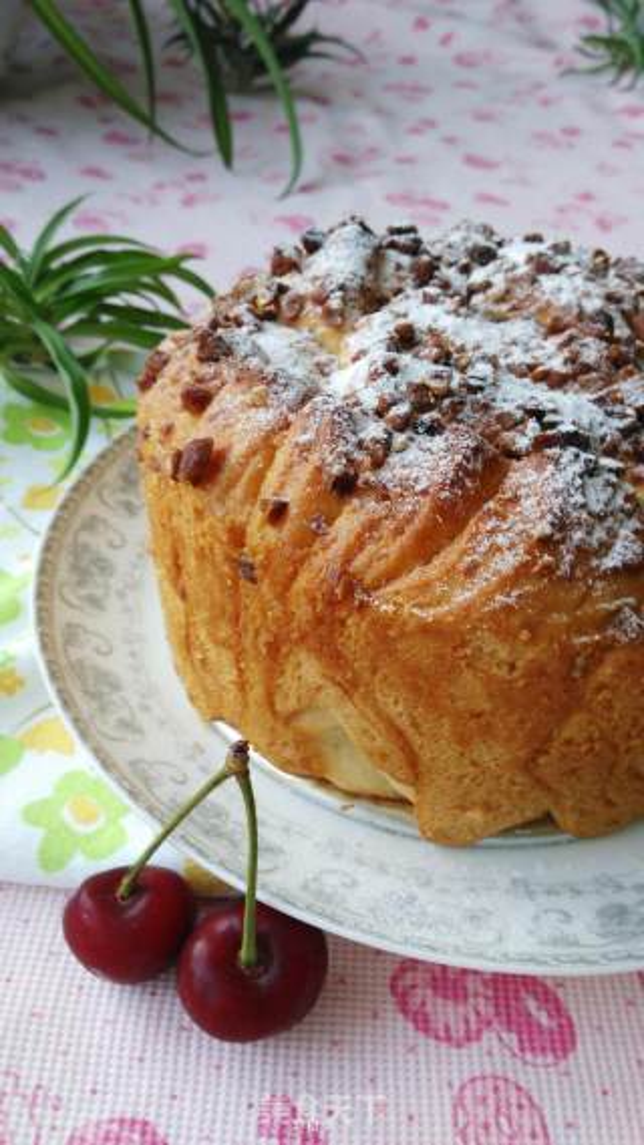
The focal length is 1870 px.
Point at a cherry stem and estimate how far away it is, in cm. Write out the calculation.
Position in the image: (250, 870)
Opposite edges: (246, 751), (250, 968)
Span in the image = sqrt((250 - 246)**2 + (968 - 751)**2) = 217 px
Physical span ~ 3.8 cm
Distance from the camera = focal length * physical span / span in the image = 1870 * 3.8 / 217 = 32.7 cm
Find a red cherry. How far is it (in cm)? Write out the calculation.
Position in the image: (256, 985)
Opposite edges: (178, 989), (327, 954)
Span in the image = sqrt((327 - 178)**2 + (989 - 954)**2) = 153 px
Physical span ~ 2.7 cm
Distance from the camera = focal length * physical span / span in the image = 1870 * 2.7 / 153 = 33.0 cm
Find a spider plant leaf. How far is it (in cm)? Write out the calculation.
Position in the image: (71, 389)
Opposite edges: (47, 322), (75, 463)
Span in the image = sqrt((75 - 47)**2 + (463 - 322)**2) = 144 px
Physical span ~ 3.6 cm
Distance from the camera = focal length * physical span / span in the image = 1870 * 3.6 / 144 = 46.8 cm
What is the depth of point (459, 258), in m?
0.408
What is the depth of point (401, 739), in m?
0.347
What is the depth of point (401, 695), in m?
0.341
